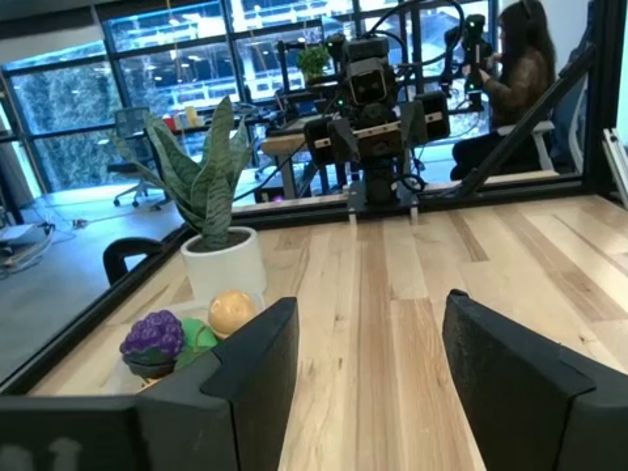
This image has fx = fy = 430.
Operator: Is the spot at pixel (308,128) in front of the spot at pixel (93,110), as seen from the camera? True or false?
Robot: true
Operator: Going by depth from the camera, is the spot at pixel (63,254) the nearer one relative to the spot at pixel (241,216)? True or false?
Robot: false
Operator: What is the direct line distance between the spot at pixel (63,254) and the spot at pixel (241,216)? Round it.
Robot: approx 3.3 meters
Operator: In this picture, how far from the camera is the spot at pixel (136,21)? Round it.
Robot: Close to 4.0 meters.
